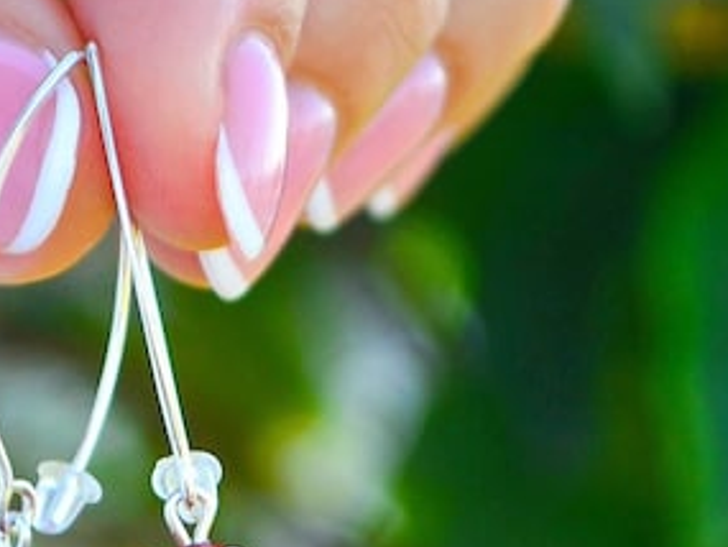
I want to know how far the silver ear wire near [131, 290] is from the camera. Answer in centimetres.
32.9 cm

